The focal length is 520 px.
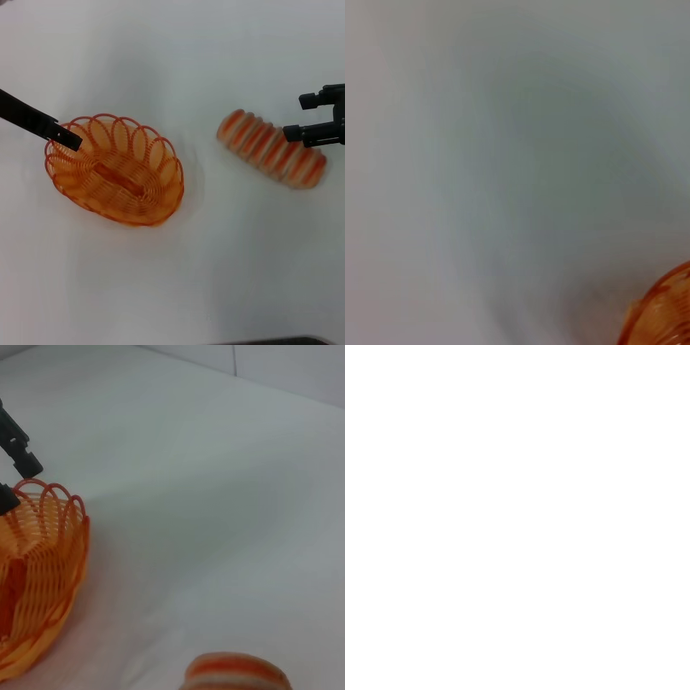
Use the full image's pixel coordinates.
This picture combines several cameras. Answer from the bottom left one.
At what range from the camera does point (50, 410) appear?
630 mm

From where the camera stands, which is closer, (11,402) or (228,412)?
(228,412)

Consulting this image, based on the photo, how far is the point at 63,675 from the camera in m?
0.305

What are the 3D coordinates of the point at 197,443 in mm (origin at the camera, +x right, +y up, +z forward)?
(24, 71, 498)

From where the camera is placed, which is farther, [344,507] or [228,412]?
[228,412]

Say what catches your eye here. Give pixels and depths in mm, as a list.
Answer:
- pale wall (312, 349): 496 mm
- basket (50, 622): 305 mm

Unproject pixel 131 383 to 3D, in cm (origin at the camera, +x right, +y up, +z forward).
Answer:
(-5.1, 16.9, 65.0)

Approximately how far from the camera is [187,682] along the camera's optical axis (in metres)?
0.256

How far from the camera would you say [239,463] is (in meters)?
0.457

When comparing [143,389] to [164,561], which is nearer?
[164,561]

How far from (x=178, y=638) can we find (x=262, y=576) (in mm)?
72

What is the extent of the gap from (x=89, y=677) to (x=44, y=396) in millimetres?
460

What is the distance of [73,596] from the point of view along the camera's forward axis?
33.4 cm

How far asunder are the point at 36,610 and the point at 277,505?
194 mm

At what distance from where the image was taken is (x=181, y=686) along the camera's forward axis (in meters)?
0.259

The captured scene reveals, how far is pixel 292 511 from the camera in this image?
15.40 inches

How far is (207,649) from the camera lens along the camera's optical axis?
0.303 m

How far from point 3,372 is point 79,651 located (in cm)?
58.4
